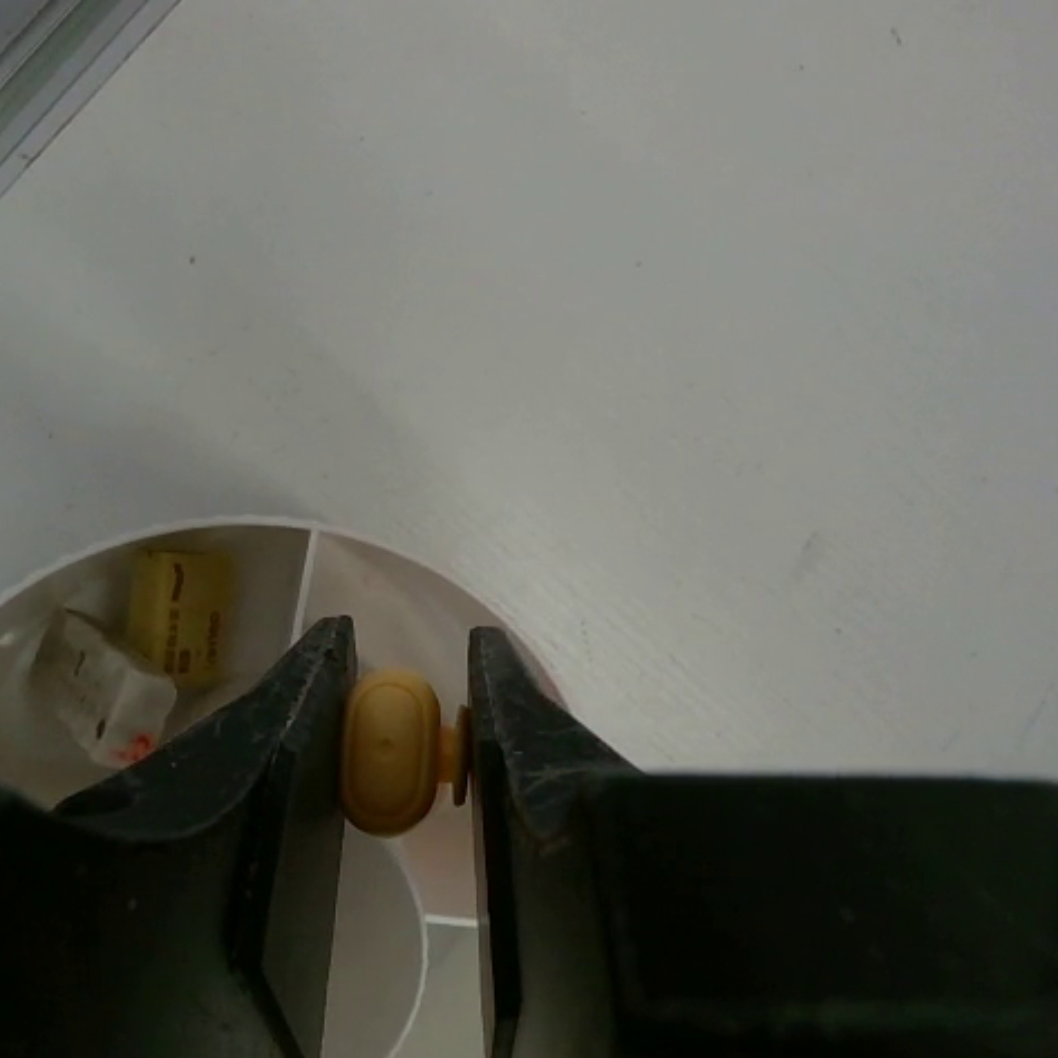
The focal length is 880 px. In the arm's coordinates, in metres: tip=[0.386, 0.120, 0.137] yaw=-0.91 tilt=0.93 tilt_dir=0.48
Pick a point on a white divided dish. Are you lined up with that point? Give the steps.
White divided dish: at (403, 996)
Spot straight below the gripper: (381, 629)
Offset right in the picture ≈ -0.001 m
Offset up in the picture ≈ -0.062 m
Picture right, in the arm's axes = (cos(yaw), sin(yaw)) = (cos(-0.91), sin(-0.91)) = (0.614, -0.790)
Picture up, in the arm's axes = (-sin(yaw), cos(yaw)) = (0.790, 0.614)
Move = offset right × picture right + offset up × picture up = -0.001 × (0.614, -0.790) + (-0.062) × (0.790, 0.614) = (-0.050, -0.037) m
Target = tip + move = (0.386, 0.120) + (-0.050, -0.037) = (0.336, 0.083) m
Length of the move = √((-0.050)² + (-0.037)²) = 0.062 m
Lined up (within 0.02 m)? 0.062 ≥ 0.02, so no
